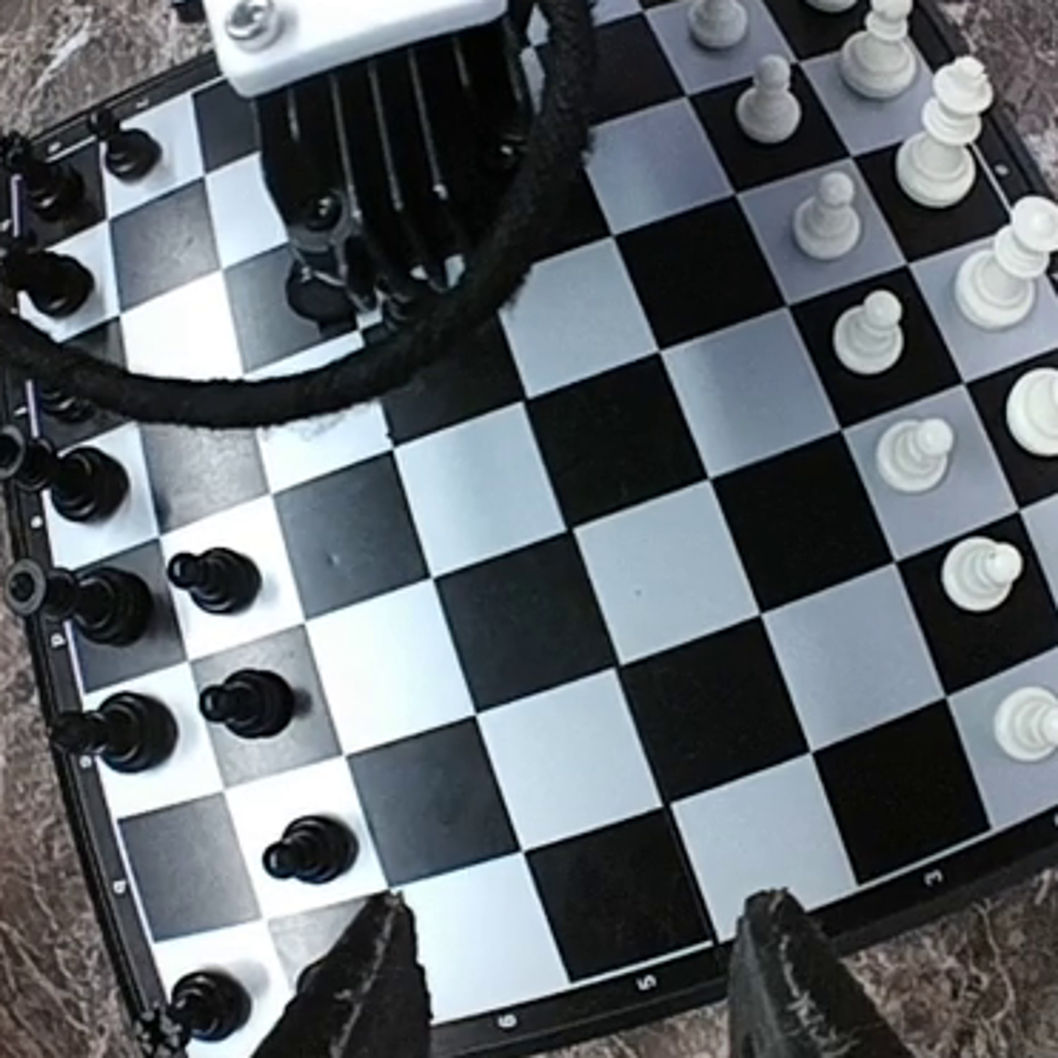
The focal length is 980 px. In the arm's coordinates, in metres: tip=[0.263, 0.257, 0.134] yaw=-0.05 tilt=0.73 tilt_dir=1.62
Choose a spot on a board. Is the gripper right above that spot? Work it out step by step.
Board: at (623, 643)
Spot straight below the gripper: (626, 827)
Offset right in the picture ≈ -0.001 m
Offset up in the picture ≈ 0.039 m
Picture right, in the arm's axes = (cos(yaw), sin(yaw)) = (cos(-0.05), sin(-0.05)) = (0.999, -0.050)
Picture up, in the arm's axes = (-sin(yaw), cos(yaw)) = (0.050, 0.999)
Move = offset right × picture right + offset up × picture up = -0.001 × (0.999, -0.050) + 0.039 × (0.050, 0.999) = (0.001, 0.039) m
Target = tip + move = (0.263, 0.257) + (0.001, 0.039) = (0.264, 0.296) m
Length of the move = √(0.001² + 0.039²) = 0.039 m
Lined up (within 0.02 m)? 0.039 ≥ 0.02, so no
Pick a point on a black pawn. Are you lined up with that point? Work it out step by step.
Black pawn: at (218, 577)
Spot straight below the gripper: (626, 827)
Offset right in the picture ≈ -0.091 m
Offset up in the picture ≈ 0.053 m
Picture right, in the arm's axes = (cos(yaw), sin(yaw)) = (cos(-0.05), sin(-0.05)) = (0.999, -0.050)
Picture up, in the arm's axes = (-sin(yaw), cos(yaw)) = (0.050, 0.999)
Move = offset right × picture right + offset up × picture up = -0.091 × (0.999, -0.050) + 0.053 × (0.050, 0.999) = (-0.088, 0.057) m
Target = tip + move = (0.263, 0.257) + (-0.088, 0.057) = (0.175, 0.314) m
Length of the move = √((-0.088)² + 0.057²) = 0.105 m
Lined up (within 0.02 m)? 0.105 ≥ 0.02, so no
